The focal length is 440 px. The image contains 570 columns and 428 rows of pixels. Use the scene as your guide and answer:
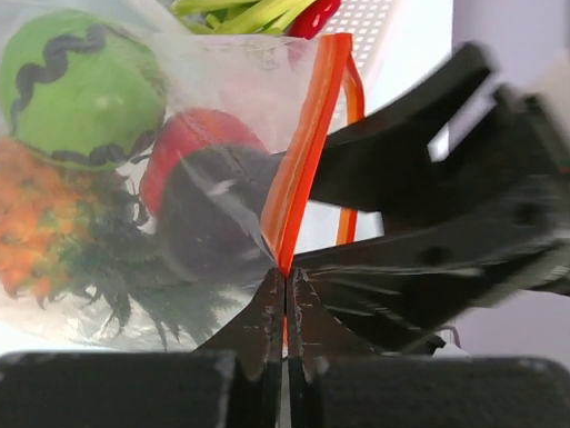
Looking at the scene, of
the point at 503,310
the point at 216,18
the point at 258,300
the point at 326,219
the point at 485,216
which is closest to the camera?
the point at 258,300

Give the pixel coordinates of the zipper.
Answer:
(309, 142)

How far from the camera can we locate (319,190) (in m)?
0.22

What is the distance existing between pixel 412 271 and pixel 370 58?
0.36 metres

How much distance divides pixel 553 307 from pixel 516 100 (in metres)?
0.75

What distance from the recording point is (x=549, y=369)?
0.03m

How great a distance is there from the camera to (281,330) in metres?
0.09

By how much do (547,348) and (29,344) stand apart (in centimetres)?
85.4

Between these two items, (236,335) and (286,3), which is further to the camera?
(286,3)

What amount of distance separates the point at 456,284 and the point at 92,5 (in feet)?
1.19

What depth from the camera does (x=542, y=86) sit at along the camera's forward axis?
0.17 metres

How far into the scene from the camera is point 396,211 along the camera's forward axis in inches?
8.99

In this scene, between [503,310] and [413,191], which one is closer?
[413,191]

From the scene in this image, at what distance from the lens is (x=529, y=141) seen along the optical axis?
0.17 meters

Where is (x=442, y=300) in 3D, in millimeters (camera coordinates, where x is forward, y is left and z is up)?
(162, -60, -33)

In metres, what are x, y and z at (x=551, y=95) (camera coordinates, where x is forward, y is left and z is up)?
(0.166, -0.104, 0.046)

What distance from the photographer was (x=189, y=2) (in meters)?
0.37

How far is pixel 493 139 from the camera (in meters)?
0.18
